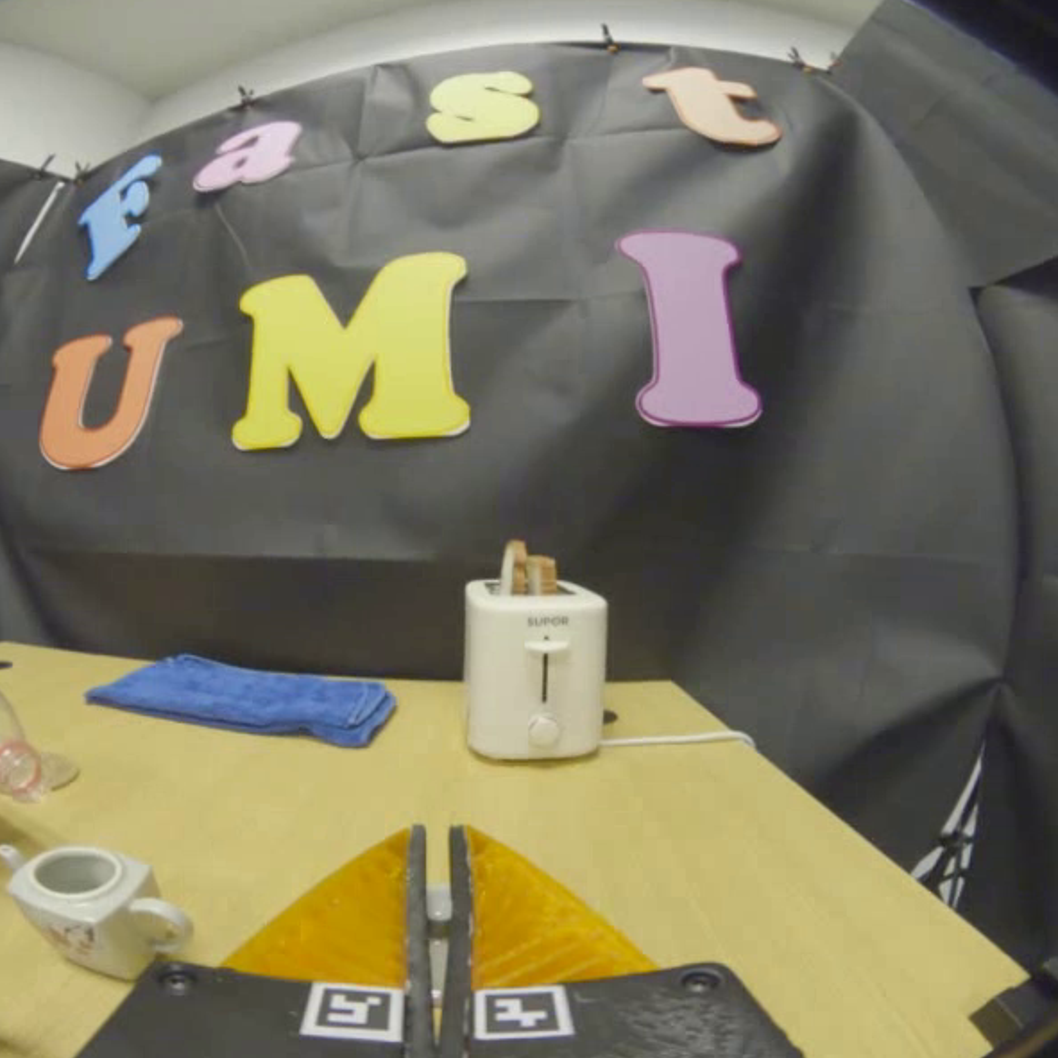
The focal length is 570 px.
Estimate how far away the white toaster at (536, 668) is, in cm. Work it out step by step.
Real size ≈ 12.3 cm
Edge pixels: (464, 668), (604, 668)
Apparent size = 604 - 464 = 140 px
Depth = focal length × real size / apparent size = 570 × 12.3 / 140 = 50.1 cm
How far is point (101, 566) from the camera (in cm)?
81.4
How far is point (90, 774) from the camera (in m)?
0.396
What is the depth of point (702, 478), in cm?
61.8
